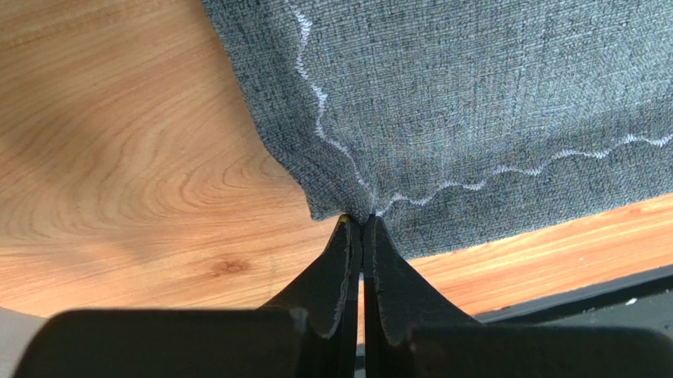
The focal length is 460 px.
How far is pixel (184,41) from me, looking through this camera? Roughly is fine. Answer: 5 inches.
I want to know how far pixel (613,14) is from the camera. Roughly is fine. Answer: 5 inches.
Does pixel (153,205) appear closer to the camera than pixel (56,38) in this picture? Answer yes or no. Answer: No.
